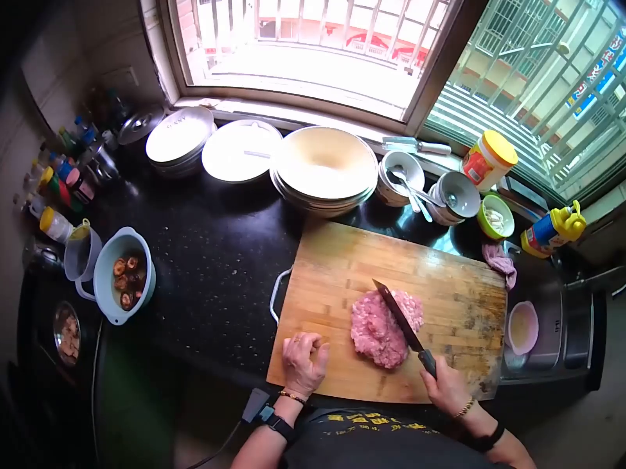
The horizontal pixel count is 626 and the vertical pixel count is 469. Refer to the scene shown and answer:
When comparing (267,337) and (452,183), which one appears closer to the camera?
(267,337)

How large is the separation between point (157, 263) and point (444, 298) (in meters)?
0.671

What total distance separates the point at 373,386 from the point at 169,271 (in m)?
0.502

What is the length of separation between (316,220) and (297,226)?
4.9 centimetres

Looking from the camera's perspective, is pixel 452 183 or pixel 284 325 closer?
pixel 284 325

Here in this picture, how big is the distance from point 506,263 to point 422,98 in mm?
477

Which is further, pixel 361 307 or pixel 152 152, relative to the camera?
pixel 152 152

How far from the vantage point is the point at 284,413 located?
30.3 centimetres

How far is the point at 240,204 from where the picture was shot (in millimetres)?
566

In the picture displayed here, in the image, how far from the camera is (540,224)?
46.3 centimetres

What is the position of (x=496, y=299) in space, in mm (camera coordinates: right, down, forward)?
(452, 160, 450)

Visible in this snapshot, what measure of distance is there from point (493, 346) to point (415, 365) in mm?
232

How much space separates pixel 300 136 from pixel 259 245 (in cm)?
27.0

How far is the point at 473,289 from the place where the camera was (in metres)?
0.465

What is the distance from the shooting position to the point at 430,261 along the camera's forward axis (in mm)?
491

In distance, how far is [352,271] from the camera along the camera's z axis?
19.00 inches

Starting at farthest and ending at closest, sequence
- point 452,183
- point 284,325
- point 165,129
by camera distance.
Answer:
point 165,129 → point 452,183 → point 284,325

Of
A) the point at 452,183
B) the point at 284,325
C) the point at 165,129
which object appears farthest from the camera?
the point at 165,129

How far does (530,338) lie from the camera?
1.759 feet

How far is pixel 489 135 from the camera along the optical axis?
0.415 m

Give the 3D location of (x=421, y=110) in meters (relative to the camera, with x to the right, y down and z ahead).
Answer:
(0.248, -0.300, 0.472)

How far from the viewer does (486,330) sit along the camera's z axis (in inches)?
16.44

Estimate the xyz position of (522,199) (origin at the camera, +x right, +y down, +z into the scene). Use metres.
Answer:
(0.597, -0.111, 0.489)
